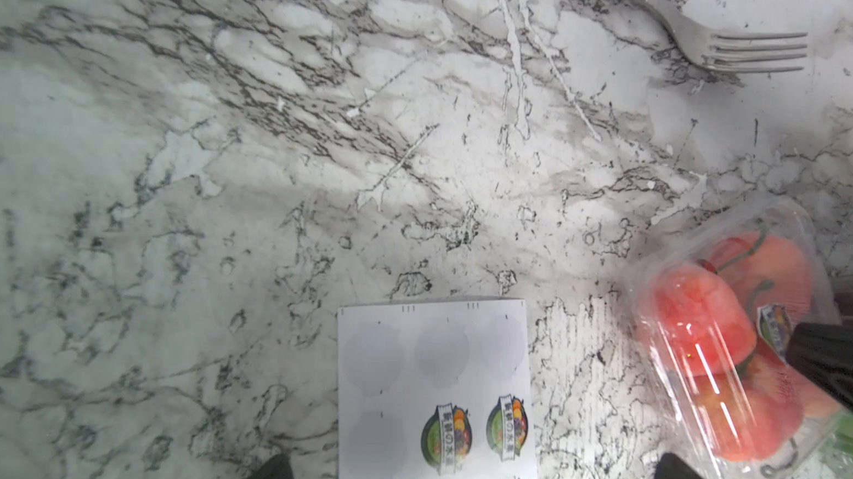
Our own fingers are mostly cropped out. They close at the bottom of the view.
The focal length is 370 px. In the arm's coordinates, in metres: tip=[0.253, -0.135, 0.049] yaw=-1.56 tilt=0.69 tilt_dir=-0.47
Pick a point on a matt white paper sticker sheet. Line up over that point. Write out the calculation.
Matt white paper sticker sheet: at (438, 469)
Going straight down, the gripper lands at: (427, 428)
Error right in the image ≈ 0.004 m
Error up in the image ≈ -0.013 m
Image right, in the arm's axes = (cos(yaw), sin(yaw)) = (cos(-1.56), sin(-1.56)) = (0.011, -1.000)
Image up, in the arm's axes = (-sin(yaw), cos(yaw)) = (1.000, 0.011)
Move = error right × image right + error up × image up = 0.004 × (0.011, -1.000) + (-0.013) × (1.000, 0.011) = (-0.013, -0.004) m
Target = tip + move = (0.253, -0.135) + (-0.013, -0.004) = (0.240, -0.139) m
Distance to move = √((-0.013)² + (-0.004)²) = 0.014 m
Already lined up (within 0.02 m)? 0.014 < 0.02, so yes
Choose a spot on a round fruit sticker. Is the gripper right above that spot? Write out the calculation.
Round fruit sticker: at (448, 432)
Going straight down, the gripper lands at: (427, 428)
Error right in the image ≈ 0.008 m
Error up in the image ≈ -0.002 m
Image right, in the arm's axes = (cos(yaw), sin(yaw)) = (cos(-1.56), sin(-1.56)) = (0.011, -1.000)
Image up, in the arm's axes = (-sin(yaw), cos(yaw)) = (1.000, 0.011)
Move = error right × image right + error up × image up = 0.008 × (0.011, -1.000) + (-0.002) × (1.000, 0.011) = (-0.002, -0.008) m
Target = tip + move = (0.253, -0.135) + (-0.002, -0.008) = (0.251, -0.143) m
Distance to move = √((-0.002)² + (-0.008)²) = 0.008 m
Lined up (within 0.02 m)? 0.008 < 0.02, so yes
